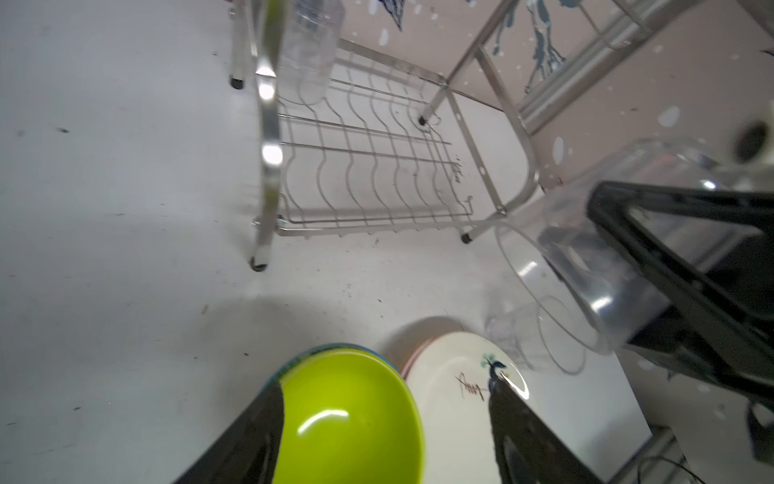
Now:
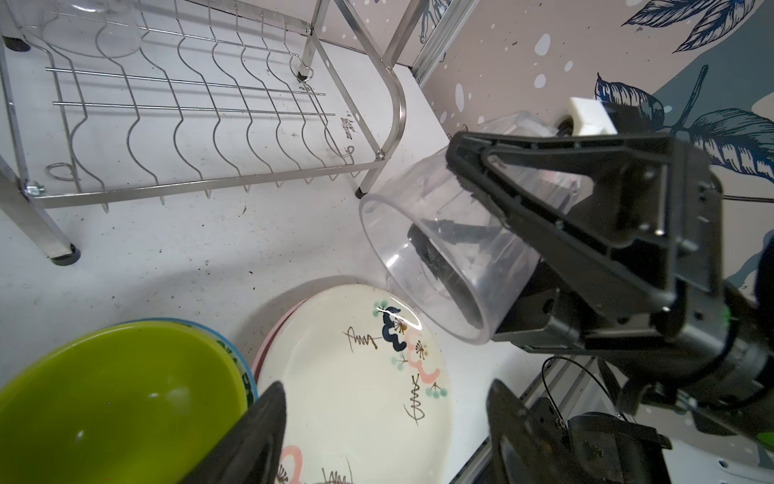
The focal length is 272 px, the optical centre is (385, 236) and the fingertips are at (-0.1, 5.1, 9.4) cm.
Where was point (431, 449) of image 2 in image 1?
out of view
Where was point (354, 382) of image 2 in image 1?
[463, 430]
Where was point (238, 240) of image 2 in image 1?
[371, 269]
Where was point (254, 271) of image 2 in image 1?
[382, 300]
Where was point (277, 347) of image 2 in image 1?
[411, 383]
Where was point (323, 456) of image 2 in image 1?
out of view
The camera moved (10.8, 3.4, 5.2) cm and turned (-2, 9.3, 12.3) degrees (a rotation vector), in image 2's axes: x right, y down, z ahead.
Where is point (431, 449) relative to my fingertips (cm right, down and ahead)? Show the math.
Same point in image 1: out of view, so can't triangulate
Depth by eye ≈ 27.0 cm
Right of the camera ≈ 4.5 cm
Down from the camera ≈ 19.9 cm
Offset = (right, down, depth) - fingertips = (4.5, 19.9, 27.0) - (-0.1, 5.1, 9.4) = (4.6, 14.8, 17.6) cm
If I closed now, would that point be between the fingertips? no
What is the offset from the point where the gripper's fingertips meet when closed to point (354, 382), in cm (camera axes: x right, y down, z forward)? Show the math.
Same point in image 1: (463, 430)
Lens distortion: small
With the camera's turn undone = (463, 430) rotated by (2, -9.3, -12.3) degrees = (452, 393)
Disparity in x = 452 - 354 = 98 px
Pixels from centre = 452 - 385 = 67 px
Depth = (focal length * move right - pixels from centre * move ahead) / disparity = (272 * 10.8 - 67 * 5.2) / 98 = (2937.6 - 348.4) / 98 = 2589.2 / 98 = 26.4 cm
Right of the camera ≈ -3.1 cm
Down from the camera ≈ 13.3 cm
Offset = (right, down, depth) - fingertips = (-3.1, 13.3, 26.4) - (-0.1, 5.1, 9.4) = (-3.0, 8.2, 17.0) cm
If I closed now, would that point be between the fingertips? no
